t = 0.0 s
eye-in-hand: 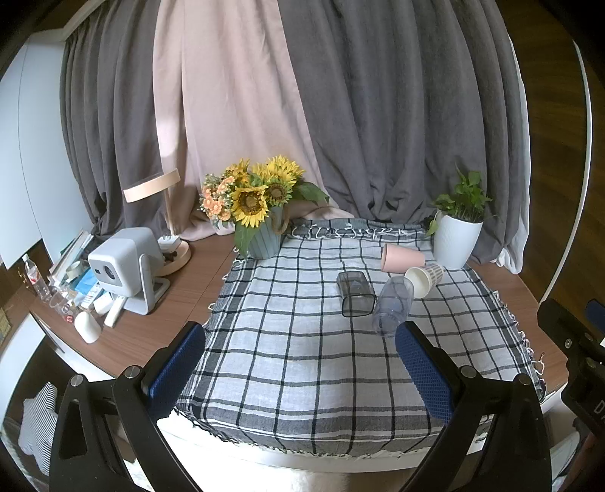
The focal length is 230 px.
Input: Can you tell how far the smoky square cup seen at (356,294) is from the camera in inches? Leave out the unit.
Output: 20.0
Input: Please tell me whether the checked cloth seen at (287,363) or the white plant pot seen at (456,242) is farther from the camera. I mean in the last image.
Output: white plant pot
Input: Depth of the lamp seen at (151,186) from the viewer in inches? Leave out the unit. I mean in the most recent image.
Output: 18.9
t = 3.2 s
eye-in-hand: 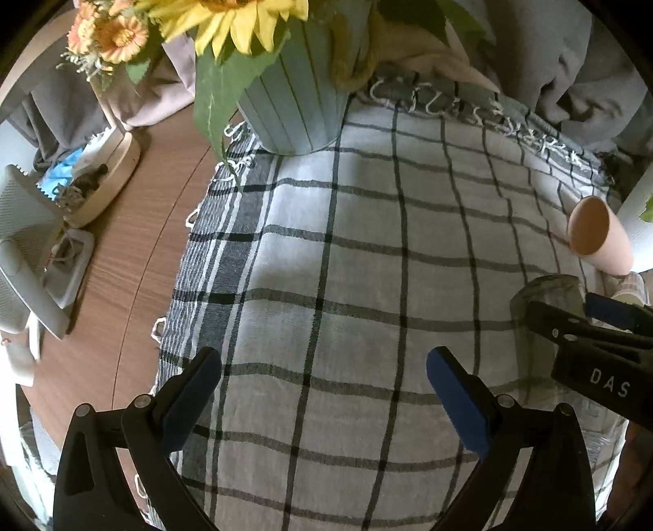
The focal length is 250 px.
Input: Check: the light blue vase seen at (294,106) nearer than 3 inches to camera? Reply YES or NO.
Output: NO
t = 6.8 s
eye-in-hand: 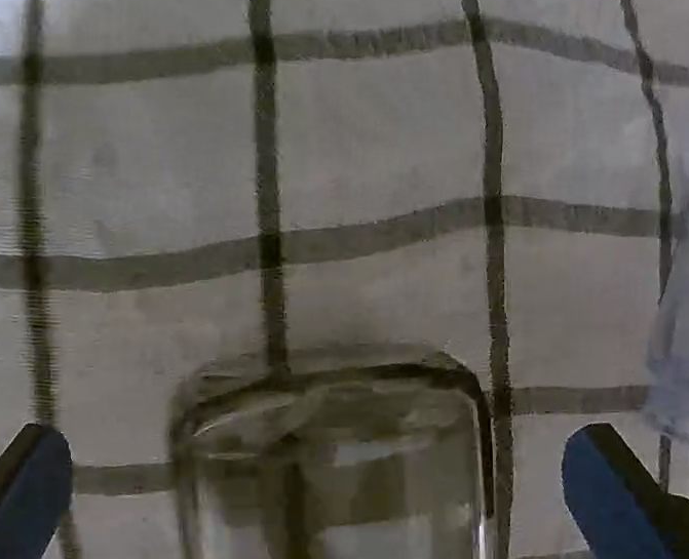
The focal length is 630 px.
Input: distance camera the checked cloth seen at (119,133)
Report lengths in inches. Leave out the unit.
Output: 5.8
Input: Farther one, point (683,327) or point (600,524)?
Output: point (683,327)
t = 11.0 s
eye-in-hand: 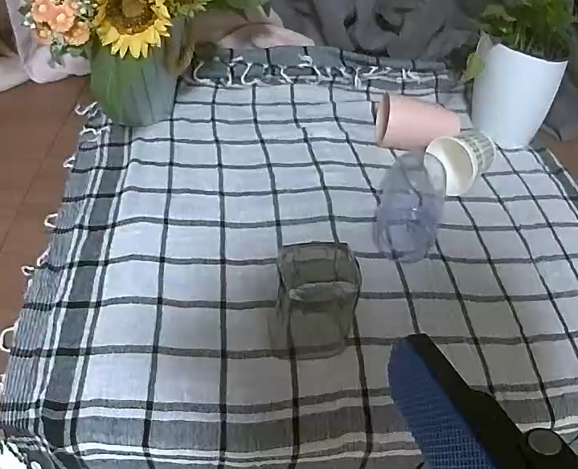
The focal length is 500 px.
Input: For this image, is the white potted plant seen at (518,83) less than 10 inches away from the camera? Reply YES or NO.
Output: NO
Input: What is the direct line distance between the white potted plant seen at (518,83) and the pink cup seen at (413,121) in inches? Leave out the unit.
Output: 6.8
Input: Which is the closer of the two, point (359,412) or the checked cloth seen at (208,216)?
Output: point (359,412)
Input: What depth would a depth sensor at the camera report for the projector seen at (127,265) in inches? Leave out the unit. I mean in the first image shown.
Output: 15.9
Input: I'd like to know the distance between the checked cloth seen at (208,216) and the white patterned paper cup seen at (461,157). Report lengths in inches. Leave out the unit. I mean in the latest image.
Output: 11.9
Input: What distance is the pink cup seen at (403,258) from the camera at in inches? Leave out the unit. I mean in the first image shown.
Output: 20.6
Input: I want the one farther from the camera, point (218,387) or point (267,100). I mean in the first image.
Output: point (267,100)
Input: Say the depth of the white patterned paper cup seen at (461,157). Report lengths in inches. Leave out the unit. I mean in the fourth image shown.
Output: 21.9
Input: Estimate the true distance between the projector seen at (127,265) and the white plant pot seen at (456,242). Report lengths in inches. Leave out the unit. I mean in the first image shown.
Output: 31.1
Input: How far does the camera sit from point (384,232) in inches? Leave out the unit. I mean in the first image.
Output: 27.8
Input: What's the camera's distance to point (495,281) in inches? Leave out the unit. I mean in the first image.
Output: 19.2
